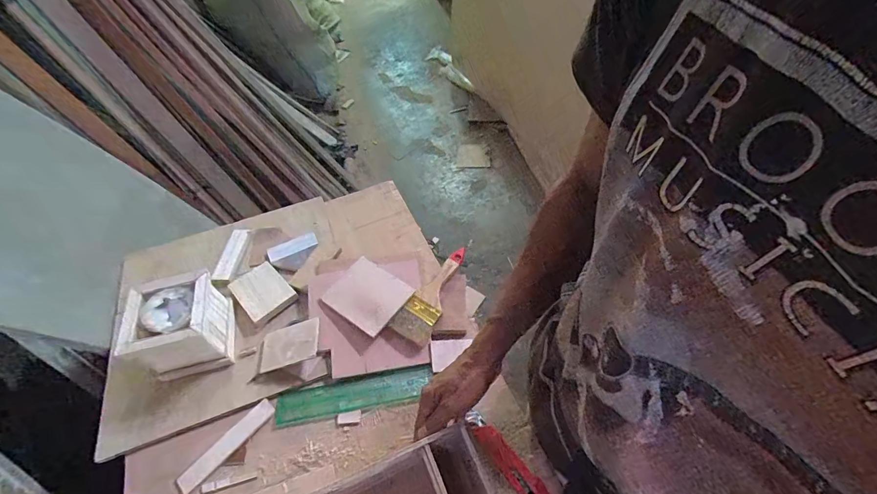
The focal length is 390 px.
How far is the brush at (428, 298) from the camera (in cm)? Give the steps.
Opposite edges: (465, 249), (393, 331)
Physical span parallel to the image plane ≈ 18.0 cm
Span in the image = √((465 − 393)² + (331 − 249)²) = 109 px
Distance from the camera = focal length × physical span / span in the image = 390 × 18.0 / 109 = 64.4 cm
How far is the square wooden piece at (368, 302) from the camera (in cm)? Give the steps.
Opposite edges: (342, 274), (395, 314)
Physical span parallel to the image plane ≈ 10.8 cm
Span in the image = √((395 − 342)² + (314 − 274)²) = 66 px
Distance from the camera = focal length × physical span / span in the image = 390 × 10.8 / 66 = 63.8 cm
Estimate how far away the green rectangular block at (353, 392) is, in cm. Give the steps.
Opposite edges: (275, 410), (430, 379)
Physical span parallel to the image plane ≈ 23.5 cm
Span in the image = √((430 − 275)² + (410 − 379)²) = 158 px
Distance from the camera = focal length × physical span / span in the image = 390 × 23.5 / 158 = 58.0 cm
